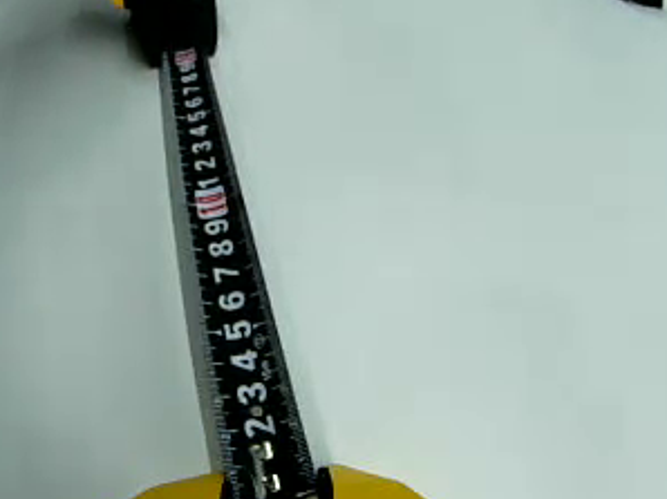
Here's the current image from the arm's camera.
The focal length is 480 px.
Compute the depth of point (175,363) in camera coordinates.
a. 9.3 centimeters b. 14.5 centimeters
b.
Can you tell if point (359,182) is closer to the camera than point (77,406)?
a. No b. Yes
a.
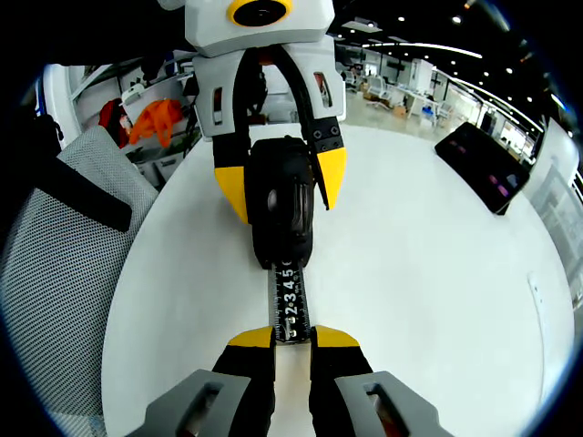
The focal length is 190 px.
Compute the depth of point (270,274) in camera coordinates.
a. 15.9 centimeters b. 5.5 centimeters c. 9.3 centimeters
a.
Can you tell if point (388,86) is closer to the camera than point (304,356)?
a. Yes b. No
b.
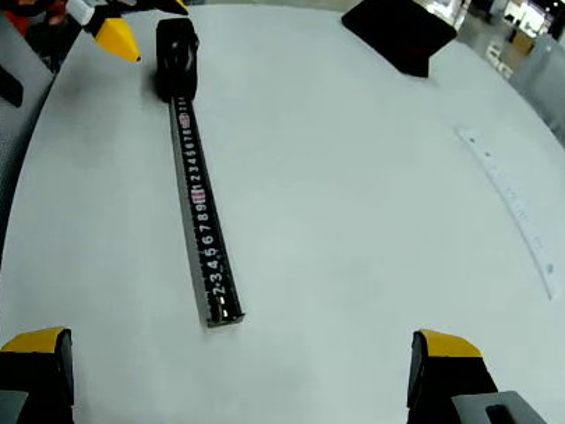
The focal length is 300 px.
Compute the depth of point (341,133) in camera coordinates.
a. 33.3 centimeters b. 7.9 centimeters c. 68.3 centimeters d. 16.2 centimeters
a.
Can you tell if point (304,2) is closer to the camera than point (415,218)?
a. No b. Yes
a.
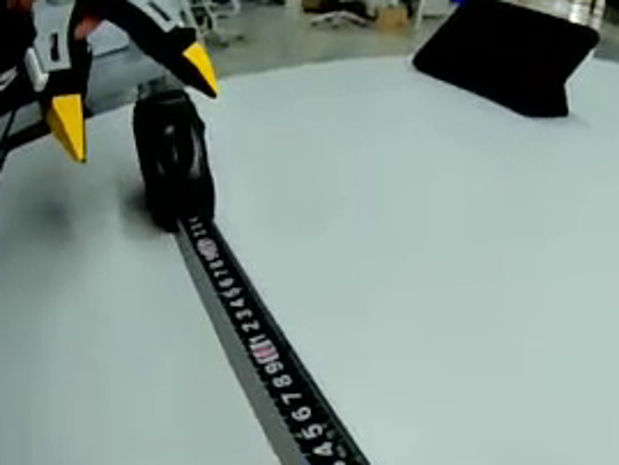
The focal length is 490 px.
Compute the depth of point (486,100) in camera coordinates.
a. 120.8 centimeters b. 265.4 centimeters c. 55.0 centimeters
c.
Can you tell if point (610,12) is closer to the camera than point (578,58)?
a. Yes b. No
b.
